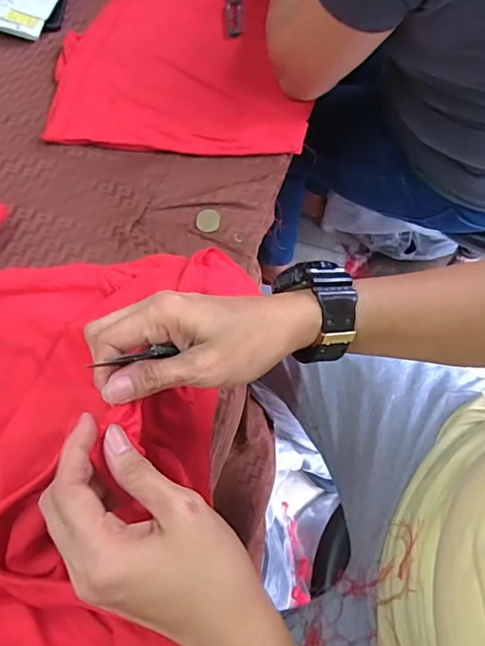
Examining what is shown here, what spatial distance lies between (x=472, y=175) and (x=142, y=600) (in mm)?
618

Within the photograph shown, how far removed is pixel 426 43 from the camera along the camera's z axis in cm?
50.8

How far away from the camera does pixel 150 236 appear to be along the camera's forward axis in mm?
534

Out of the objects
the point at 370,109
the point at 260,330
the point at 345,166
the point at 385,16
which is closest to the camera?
the point at 260,330

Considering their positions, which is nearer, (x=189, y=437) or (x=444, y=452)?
(x=189, y=437)

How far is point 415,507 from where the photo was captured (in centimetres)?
43.4

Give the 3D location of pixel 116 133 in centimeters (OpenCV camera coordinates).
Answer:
(-16.2, -24.2, 60.3)

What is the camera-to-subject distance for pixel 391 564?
42.2 cm

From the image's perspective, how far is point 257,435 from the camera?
0.781 m

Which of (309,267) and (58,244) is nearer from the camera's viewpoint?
(309,267)

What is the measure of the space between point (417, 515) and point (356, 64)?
462 millimetres

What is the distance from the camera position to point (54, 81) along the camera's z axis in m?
0.655

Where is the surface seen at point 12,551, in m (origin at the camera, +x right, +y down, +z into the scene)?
(-0.154, 0.153, 0.322)

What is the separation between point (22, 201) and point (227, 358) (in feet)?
1.374

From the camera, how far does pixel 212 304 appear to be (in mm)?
292

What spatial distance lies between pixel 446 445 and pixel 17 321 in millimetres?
435

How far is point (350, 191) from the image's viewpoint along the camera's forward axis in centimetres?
80.4

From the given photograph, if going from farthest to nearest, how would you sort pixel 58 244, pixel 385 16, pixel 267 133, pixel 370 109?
pixel 370 109, pixel 267 133, pixel 58 244, pixel 385 16

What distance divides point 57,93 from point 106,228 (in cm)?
25.4

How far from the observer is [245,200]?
1.836ft

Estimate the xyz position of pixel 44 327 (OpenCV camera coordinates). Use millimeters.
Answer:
(-201, 4, 479)

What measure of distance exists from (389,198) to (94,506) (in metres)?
0.654

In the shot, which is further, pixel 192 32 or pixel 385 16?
pixel 192 32
